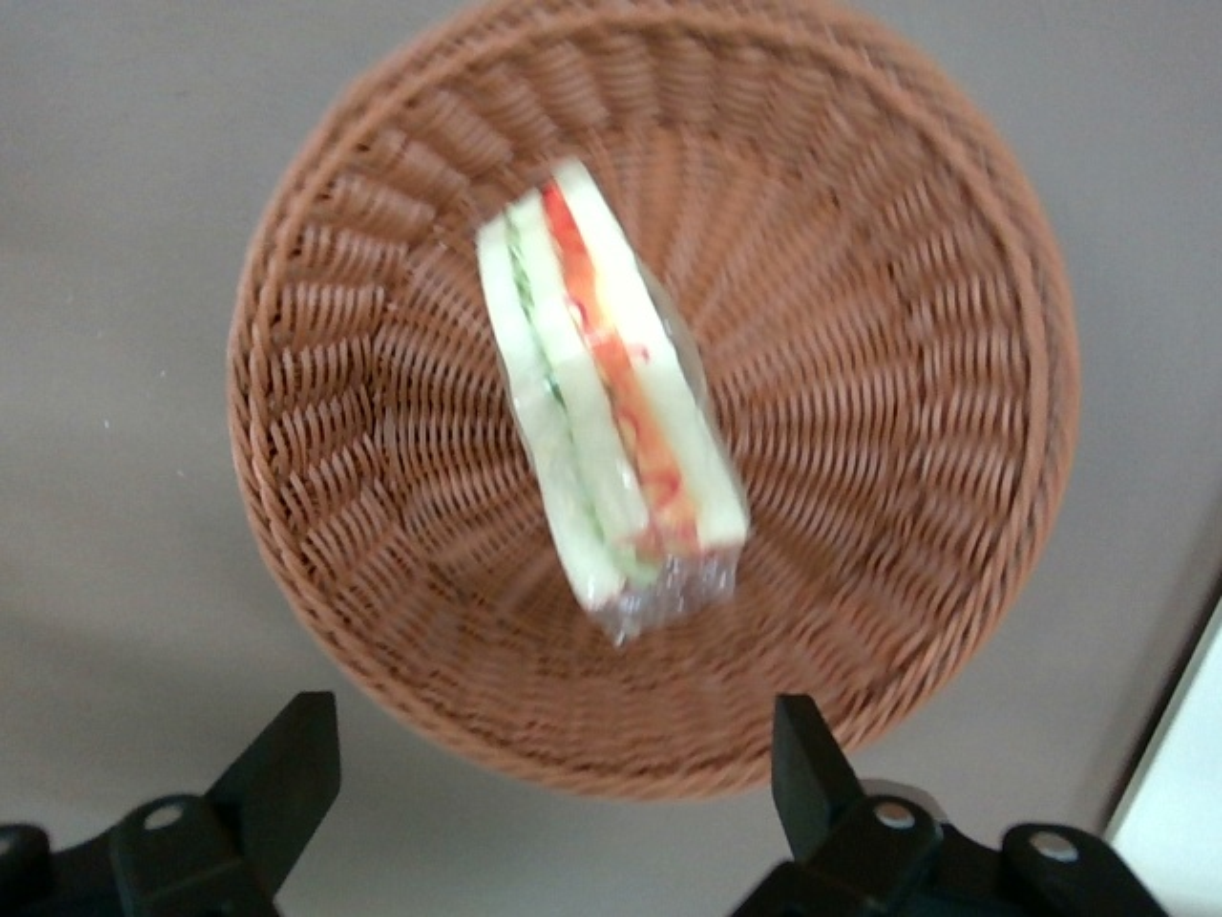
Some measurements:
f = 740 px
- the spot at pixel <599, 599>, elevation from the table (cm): 13.4
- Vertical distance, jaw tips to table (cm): 16.0
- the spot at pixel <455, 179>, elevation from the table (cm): 2.0
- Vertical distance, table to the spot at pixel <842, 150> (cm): 3.3
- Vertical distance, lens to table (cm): 30.4
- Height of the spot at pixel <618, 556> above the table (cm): 13.0
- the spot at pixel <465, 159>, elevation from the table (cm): 2.5
